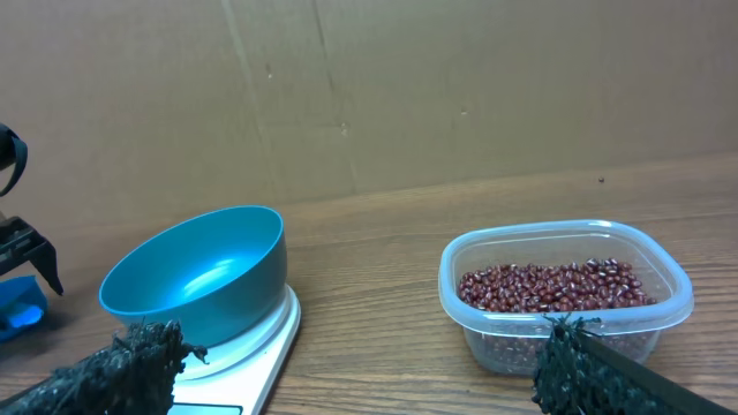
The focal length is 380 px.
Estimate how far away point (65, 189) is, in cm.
76.7
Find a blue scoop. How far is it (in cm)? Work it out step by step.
Position in the image: (21, 295)
Opposite edges: (23, 277), (23, 329)
Apparent span = 329 - 277 = 52 px
Real span ~ 6.9 cm
Distance = focal length * real span / apparent span = 380 * 6.9 / 52 = 50.4 cm
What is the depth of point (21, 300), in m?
0.465
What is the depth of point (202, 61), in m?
0.601
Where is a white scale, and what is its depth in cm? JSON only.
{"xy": [221, 387], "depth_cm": 30.0}
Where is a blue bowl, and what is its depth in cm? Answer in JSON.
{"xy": [201, 278], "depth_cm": 40.9}
